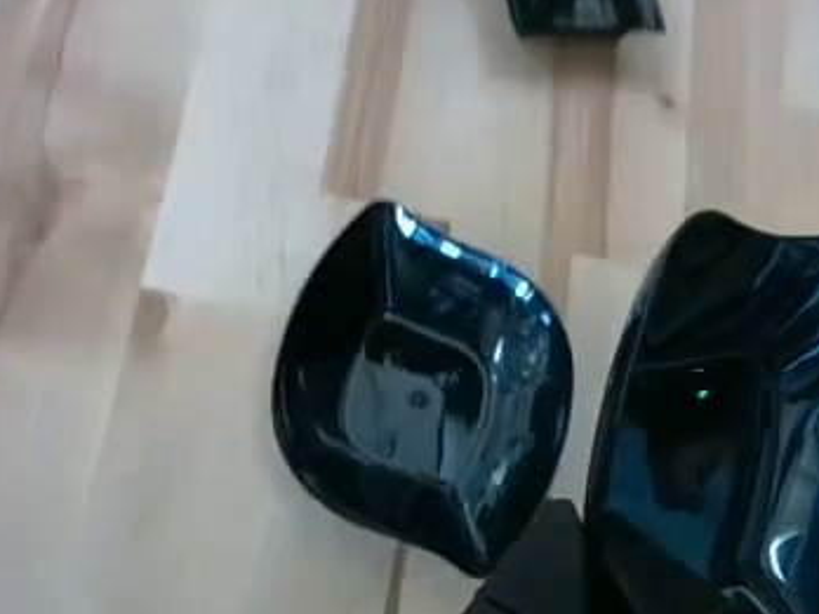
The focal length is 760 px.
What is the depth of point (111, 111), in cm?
22.7
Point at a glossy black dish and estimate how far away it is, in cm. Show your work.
Pixel: (424, 372)
Edge pixels: (292, 317), (556, 462)
Span in the image = √((556 − 292)² + (462 − 317)²) = 301 px
Actual span ≈ 8.3 cm
Distance from the camera = focal length × actual span ÷ span in the image = 760 × 8.3 ÷ 301 = 21.0 cm
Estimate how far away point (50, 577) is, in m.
0.197
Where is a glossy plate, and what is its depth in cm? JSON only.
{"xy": [775, 396], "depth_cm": 12.2}
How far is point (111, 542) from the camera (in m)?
0.203
